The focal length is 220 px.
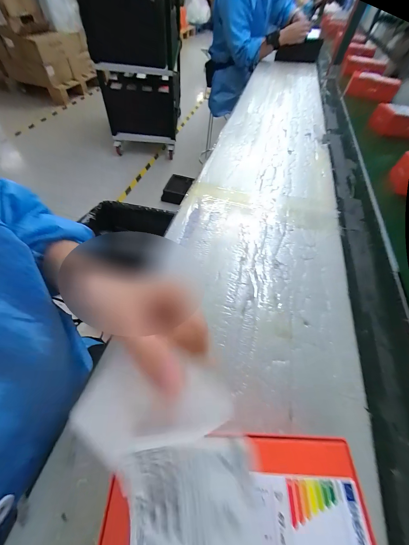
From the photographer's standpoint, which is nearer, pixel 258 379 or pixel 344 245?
pixel 258 379

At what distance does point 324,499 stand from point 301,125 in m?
0.809

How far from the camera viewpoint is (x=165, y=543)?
0.098 m

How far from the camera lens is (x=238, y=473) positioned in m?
0.093

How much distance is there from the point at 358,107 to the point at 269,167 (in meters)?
0.672

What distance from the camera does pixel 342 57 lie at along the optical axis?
894 mm

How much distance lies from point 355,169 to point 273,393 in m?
0.553

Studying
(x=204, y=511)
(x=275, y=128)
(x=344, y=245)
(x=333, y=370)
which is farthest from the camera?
(x=275, y=128)

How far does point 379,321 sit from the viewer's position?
0.984 ft

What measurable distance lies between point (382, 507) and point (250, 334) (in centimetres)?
18.5

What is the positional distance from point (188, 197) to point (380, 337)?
0.398 meters

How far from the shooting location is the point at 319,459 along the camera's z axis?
0.539ft

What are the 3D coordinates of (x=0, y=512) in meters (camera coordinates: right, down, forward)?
(-0.174, 0.204, 0.183)

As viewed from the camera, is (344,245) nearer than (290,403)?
No

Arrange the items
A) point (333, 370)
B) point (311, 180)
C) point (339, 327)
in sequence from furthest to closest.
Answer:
point (311, 180) → point (339, 327) → point (333, 370)

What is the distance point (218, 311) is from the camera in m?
0.298

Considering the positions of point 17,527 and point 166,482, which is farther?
point 17,527

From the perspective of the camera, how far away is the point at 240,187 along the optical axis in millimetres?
474

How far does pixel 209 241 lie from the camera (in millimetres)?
378

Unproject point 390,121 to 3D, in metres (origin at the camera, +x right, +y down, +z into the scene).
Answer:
(0.550, -0.446, 0.635)

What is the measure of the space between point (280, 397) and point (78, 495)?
0.210 m

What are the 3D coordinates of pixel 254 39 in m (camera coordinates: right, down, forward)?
(0.238, -1.099, 1.015)

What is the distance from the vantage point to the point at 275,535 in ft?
0.462
